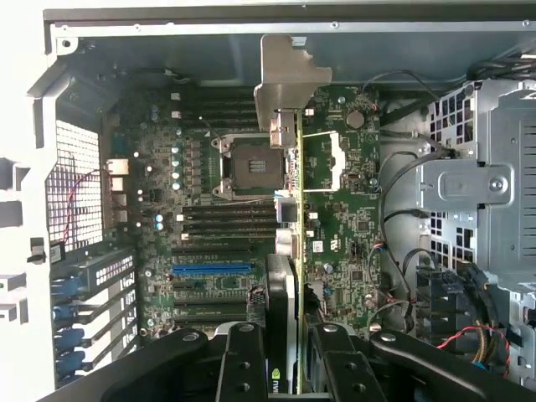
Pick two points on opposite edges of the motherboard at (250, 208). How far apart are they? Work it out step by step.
Physical span ≈ 29.3 cm
Edges: (119, 216), (377, 201)
Span in the image = √((377 − 119)² + (216 − 201)²) = 258 px
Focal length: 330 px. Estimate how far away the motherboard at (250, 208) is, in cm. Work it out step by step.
Distance = focal length × physical span / span in the image = 330 × 29.3 / 258 = 37.5 cm
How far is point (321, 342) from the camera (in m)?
0.097
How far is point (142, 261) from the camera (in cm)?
38.4
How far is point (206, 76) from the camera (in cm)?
35.3
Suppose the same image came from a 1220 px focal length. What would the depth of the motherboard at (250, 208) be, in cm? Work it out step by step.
Distance = focal length × physical span / span in the image = 1220 × 29.3 / 258 = 138.6 cm
